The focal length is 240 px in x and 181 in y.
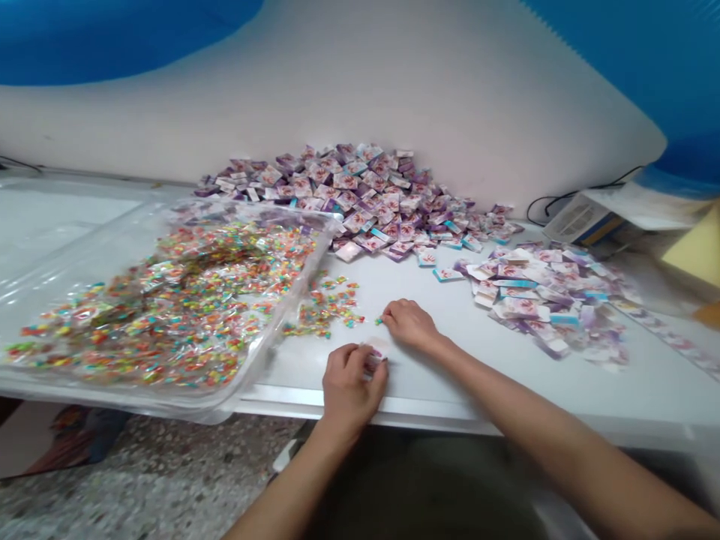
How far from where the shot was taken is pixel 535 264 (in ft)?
1.602

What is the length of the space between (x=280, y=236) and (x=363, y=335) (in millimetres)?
313

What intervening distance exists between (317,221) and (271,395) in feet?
1.556

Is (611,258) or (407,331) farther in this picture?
(611,258)

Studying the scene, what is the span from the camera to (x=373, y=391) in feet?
0.970

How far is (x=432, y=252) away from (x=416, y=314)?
11.11 inches

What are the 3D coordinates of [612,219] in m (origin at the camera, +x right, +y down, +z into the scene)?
(0.641, -0.170, 0.547)

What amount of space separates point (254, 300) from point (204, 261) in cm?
14.5

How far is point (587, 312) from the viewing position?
16.10 inches

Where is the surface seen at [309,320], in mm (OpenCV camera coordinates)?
(-89, 120, 441)

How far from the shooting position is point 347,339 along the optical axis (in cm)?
42.4

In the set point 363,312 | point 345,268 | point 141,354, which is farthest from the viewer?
point 345,268

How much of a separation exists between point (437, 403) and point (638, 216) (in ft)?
2.137

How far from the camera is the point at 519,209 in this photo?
73.8cm

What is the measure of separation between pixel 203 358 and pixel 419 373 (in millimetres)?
318

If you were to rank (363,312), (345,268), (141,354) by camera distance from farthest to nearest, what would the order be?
(345,268) > (363,312) > (141,354)

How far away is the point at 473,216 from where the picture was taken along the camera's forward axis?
2.201ft

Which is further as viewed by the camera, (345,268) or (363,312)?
(345,268)

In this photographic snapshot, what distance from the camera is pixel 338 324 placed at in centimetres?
44.4

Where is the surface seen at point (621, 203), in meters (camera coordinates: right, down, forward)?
(0.587, -0.199, 0.482)

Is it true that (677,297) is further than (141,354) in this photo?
Yes

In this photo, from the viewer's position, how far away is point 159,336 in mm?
385

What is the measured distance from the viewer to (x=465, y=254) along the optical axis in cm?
59.4
